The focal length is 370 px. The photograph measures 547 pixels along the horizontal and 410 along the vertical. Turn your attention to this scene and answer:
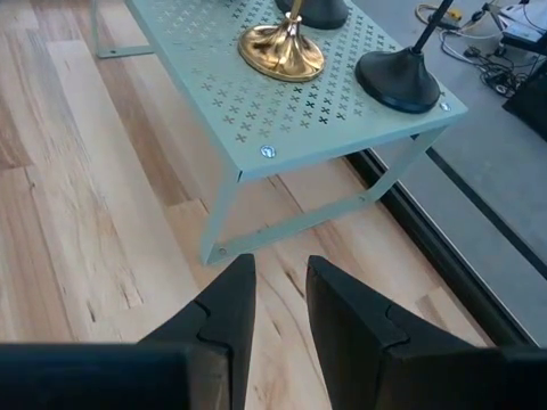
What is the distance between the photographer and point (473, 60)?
107.18 inches

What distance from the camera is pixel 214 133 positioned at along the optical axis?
0.706 ft

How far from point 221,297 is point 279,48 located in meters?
0.226

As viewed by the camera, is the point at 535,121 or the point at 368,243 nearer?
the point at 368,243

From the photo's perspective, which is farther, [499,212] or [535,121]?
[535,121]

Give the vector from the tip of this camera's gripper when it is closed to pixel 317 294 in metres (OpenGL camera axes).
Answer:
(0.008, -0.003, 0.018)

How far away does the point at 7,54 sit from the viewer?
388mm

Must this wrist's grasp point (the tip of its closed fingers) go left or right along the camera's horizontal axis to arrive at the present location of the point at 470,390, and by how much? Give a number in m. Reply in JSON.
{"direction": "right", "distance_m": 0.019}

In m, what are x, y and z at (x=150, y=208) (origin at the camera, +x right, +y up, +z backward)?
(-0.112, -0.004, -0.329)

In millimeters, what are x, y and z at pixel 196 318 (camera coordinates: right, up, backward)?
(-14, -20, -66)

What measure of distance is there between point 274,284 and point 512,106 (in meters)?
2.676

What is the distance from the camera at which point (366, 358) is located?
0.066m

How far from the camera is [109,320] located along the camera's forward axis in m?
0.264

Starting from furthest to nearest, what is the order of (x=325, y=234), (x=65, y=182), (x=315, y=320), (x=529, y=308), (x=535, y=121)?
1. (x=535, y=121)
2. (x=529, y=308)
3. (x=325, y=234)
4. (x=65, y=182)
5. (x=315, y=320)

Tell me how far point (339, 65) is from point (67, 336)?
286 millimetres

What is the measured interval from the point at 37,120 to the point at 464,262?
0.443m

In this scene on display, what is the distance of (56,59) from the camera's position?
0.404m

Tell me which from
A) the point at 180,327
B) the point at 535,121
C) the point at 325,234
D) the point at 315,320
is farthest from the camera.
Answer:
the point at 535,121

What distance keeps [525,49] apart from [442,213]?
1.898m

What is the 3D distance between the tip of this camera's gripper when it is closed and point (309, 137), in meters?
0.141

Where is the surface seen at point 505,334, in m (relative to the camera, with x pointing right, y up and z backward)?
(0.207, -0.116, -0.344)

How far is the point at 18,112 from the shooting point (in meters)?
0.348

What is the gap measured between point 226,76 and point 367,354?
0.219 metres

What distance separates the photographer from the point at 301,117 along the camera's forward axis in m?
0.244

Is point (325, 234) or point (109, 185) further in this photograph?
point (325, 234)

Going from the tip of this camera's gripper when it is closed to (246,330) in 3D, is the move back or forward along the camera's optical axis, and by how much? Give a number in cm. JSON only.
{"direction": "back", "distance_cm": 3.2}

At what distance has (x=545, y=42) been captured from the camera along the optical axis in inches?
106.64
